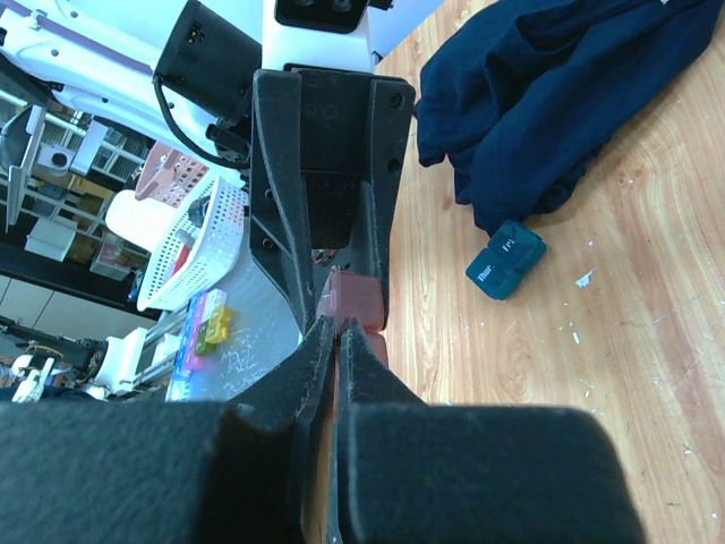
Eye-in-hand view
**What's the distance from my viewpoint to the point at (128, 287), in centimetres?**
456.6 cm

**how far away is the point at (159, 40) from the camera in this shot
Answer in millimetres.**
682 mm

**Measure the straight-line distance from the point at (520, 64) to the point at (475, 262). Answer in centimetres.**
16.0 cm

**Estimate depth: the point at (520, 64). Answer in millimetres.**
344 mm

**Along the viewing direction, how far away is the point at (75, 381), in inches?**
39.5 in

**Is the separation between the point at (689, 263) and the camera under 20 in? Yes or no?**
Yes

